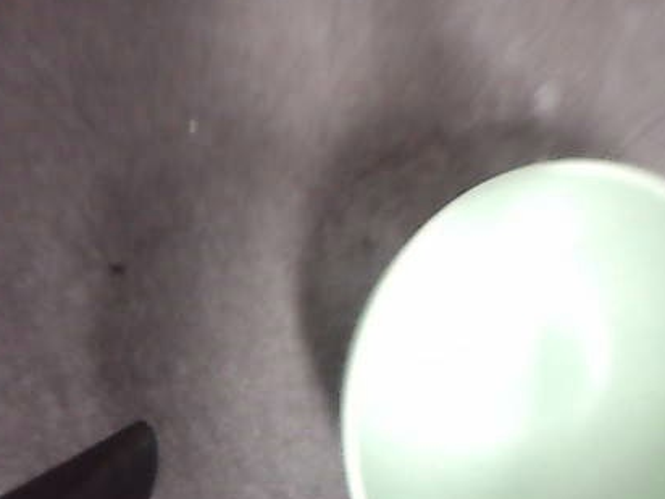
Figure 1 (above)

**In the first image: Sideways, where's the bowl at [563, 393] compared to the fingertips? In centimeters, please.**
right 4.5 cm

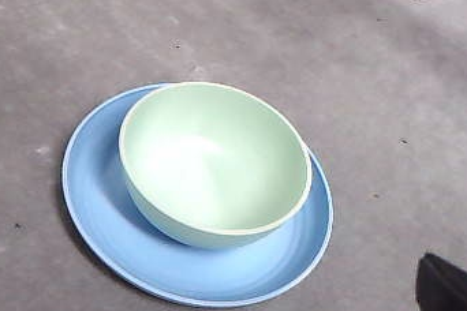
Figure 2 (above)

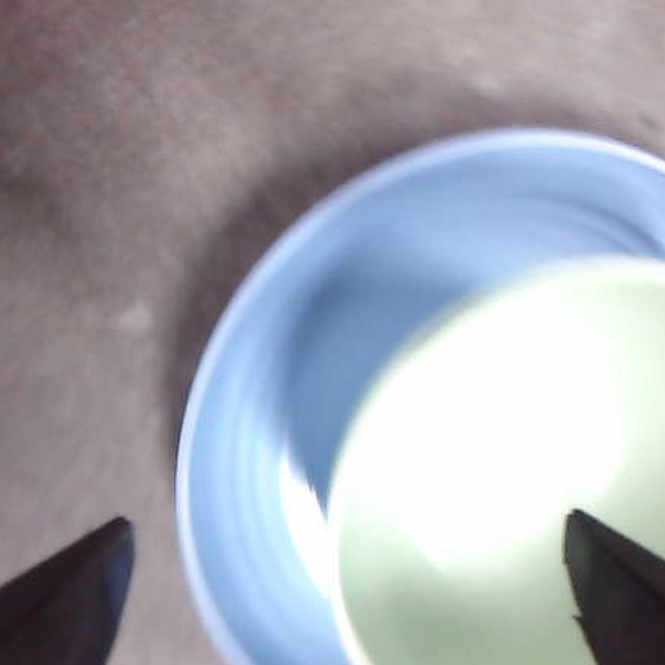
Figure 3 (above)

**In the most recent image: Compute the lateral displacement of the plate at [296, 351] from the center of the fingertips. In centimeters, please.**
left 1.7 cm

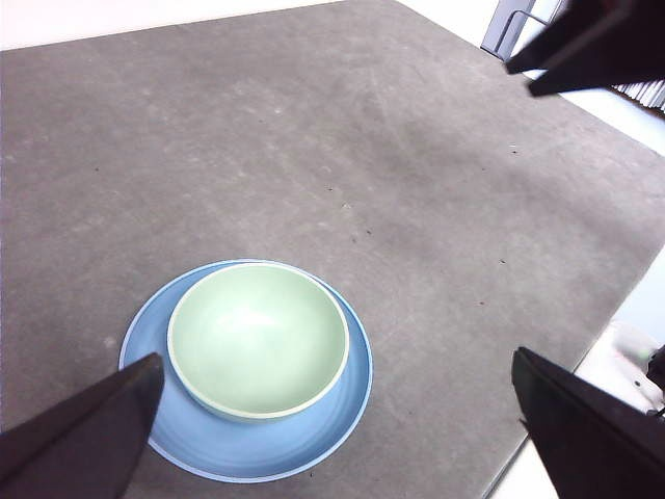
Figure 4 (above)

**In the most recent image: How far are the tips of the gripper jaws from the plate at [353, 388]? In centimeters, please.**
around 27.0 cm

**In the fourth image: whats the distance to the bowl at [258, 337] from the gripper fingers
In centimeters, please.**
around 30.3 cm

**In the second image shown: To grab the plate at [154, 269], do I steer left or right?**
left

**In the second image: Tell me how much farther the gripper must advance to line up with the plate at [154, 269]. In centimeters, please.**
around 24.9 cm

